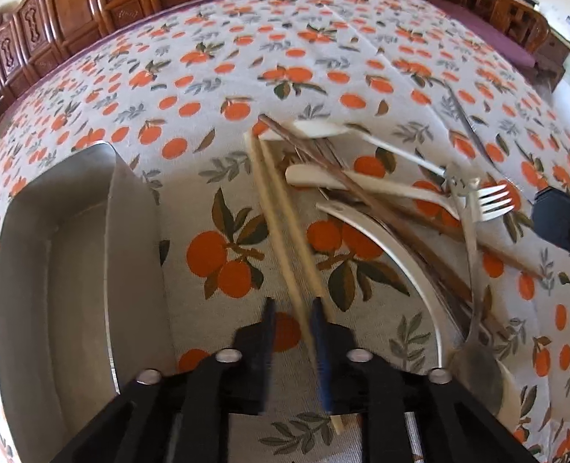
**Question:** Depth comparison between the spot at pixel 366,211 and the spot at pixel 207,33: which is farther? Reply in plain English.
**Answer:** The spot at pixel 207,33 is farther.

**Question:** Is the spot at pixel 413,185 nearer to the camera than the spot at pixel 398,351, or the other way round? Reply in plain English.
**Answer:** The spot at pixel 398,351.

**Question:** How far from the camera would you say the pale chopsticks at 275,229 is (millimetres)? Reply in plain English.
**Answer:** 148 mm from the camera.

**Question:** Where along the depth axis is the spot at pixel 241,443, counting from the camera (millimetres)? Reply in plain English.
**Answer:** Its depth is about 102 mm.

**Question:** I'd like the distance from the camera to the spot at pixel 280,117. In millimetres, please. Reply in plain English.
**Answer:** The depth is 186 mm.

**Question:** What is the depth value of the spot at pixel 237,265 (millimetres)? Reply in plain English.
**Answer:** It's roughly 142 mm from the lens.

